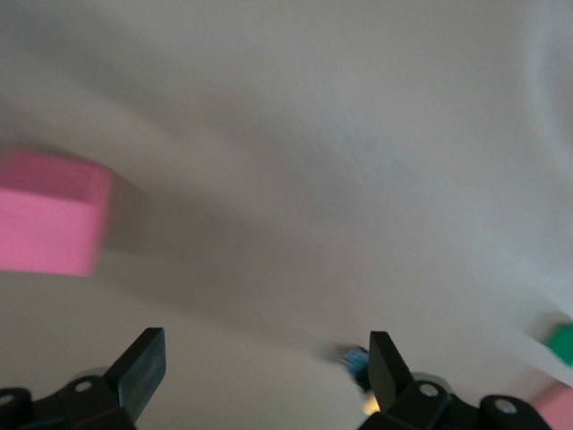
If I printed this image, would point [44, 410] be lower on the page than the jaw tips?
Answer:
yes
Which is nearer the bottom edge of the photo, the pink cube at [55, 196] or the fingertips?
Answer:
the fingertips
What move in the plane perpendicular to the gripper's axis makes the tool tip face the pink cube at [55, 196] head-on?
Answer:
13.5 cm to the left, 7.1 cm up
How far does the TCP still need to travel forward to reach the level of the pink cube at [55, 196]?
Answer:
5.5 cm
